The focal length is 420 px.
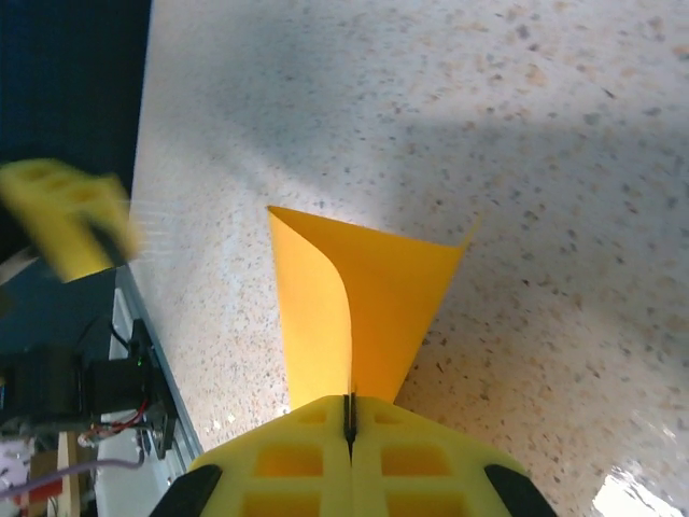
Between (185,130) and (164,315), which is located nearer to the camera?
(185,130)

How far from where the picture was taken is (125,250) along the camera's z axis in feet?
0.546

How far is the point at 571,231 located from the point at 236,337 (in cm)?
25.4

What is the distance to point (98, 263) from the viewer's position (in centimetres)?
18.0

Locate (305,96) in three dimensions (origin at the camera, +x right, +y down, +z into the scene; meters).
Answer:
(-0.024, -0.097, 0.244)

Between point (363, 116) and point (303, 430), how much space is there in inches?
6.41

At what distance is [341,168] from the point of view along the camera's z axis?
21.4 centimetres

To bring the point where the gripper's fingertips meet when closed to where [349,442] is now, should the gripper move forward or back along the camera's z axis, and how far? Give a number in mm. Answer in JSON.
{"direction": "back", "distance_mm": 24}

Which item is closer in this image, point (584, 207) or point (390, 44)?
point (584, 207)

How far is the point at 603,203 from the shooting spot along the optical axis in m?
0.116

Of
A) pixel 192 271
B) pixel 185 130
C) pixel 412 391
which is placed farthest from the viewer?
pixel 185 130

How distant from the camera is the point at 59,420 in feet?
1.388

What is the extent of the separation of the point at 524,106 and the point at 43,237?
199mm

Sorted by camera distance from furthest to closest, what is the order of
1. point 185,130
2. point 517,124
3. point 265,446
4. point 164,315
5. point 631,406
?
point 164,315, point 185,130, point 517,124, point 631,406, point 265,446

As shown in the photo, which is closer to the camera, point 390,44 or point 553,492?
point 553,492

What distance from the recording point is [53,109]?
24.16 inches

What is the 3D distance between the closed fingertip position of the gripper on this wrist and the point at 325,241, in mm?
51

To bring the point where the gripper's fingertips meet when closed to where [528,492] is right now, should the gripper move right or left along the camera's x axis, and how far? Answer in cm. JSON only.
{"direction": "right", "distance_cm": 2.3}

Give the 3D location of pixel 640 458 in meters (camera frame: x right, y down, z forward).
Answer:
(0.076, 0.050, 0.107)

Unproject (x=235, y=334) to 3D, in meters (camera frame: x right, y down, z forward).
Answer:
(-0.084, 0.054, 0.318)

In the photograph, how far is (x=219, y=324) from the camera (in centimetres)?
34.5

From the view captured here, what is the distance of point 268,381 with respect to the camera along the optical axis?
27.4 centimetres

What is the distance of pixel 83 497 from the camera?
136.7cm

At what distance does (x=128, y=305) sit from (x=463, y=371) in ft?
2.098

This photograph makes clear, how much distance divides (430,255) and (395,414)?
6.0 centimetres

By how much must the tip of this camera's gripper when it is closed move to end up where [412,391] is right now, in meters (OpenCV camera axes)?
(0.026, 0.018, 0.079)

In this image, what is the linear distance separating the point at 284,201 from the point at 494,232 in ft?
0.494
